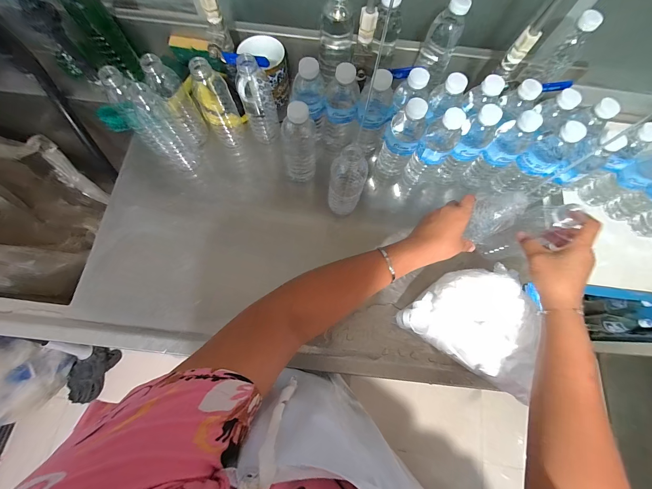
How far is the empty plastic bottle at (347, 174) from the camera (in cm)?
47.3
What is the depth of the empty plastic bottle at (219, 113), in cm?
51.8
